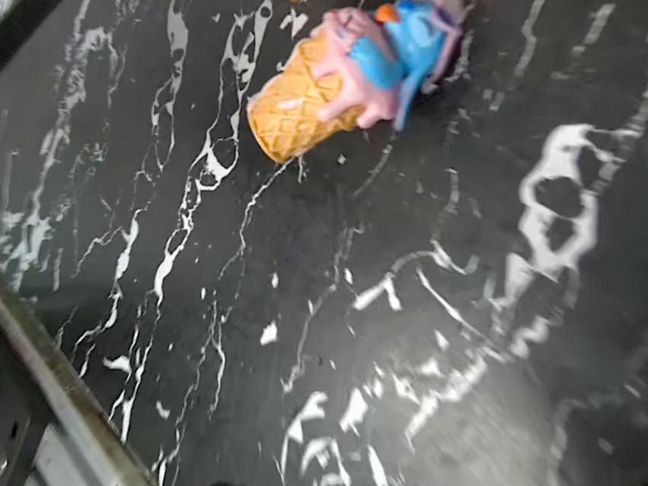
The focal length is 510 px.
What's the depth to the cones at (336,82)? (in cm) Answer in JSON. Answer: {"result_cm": 15.7}
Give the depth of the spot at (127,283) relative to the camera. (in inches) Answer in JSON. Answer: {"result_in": 10.9}
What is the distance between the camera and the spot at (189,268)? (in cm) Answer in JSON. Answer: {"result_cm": 24.8}
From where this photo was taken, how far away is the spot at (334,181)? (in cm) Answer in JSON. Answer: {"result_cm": 19.9}
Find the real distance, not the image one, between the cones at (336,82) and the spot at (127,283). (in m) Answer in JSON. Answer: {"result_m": 0.166}
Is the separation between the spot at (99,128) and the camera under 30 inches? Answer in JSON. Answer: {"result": true}
